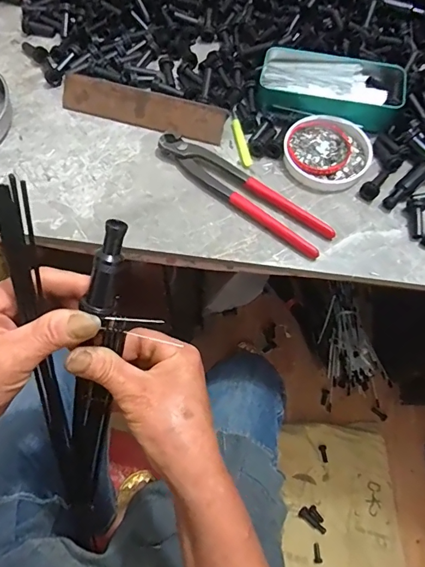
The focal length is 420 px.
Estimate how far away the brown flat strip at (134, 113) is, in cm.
45.0
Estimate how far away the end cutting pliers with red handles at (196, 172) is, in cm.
41.4
